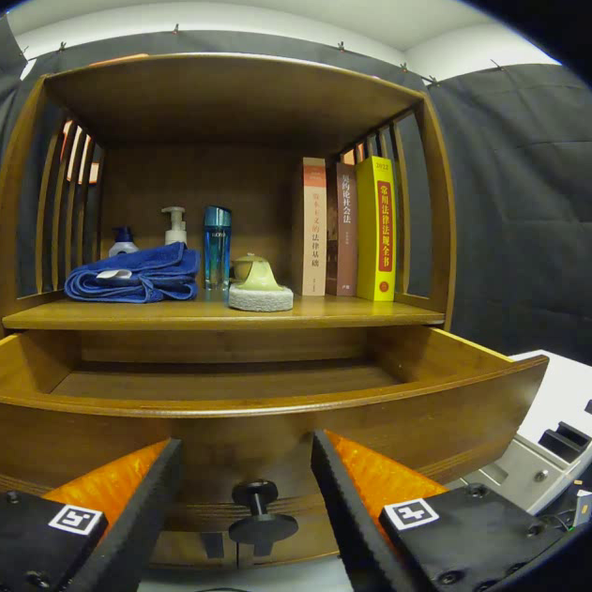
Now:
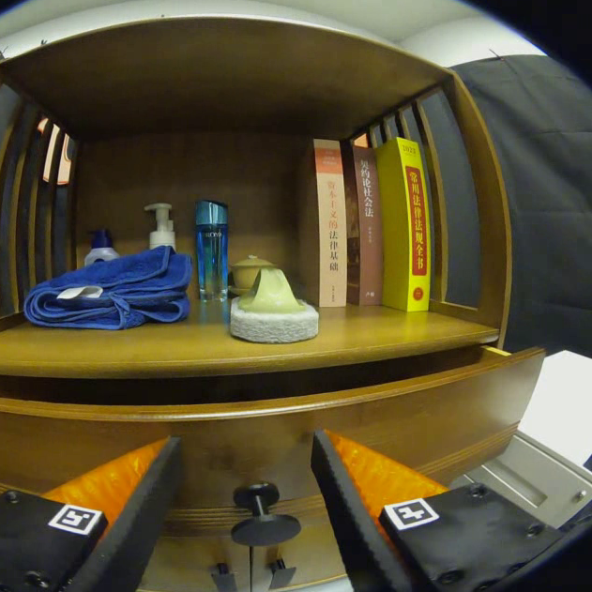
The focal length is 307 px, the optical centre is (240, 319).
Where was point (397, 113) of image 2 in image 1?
[377, 133]
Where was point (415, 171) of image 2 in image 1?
[386, 184]
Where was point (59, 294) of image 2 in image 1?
[98, 274]
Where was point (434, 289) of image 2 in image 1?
[398, 283]
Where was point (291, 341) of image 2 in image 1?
[271, 310]
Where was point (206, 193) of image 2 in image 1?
[213, 199]
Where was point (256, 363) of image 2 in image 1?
[244, 322]
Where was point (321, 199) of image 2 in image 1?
[307, 208]
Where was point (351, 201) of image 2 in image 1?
[332, 210]
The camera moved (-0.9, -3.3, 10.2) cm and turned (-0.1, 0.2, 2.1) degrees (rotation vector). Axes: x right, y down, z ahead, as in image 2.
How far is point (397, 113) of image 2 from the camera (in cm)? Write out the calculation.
In image 1: (377, 133)
Lens distortion: too large to triangulate
Estimated depth ≈ 33.4 cm
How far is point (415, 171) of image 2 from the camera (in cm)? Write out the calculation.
In image 1: (386, 184)
Lens distortion: too large to triangulate
Estimated depth ≈ 32.6 cm
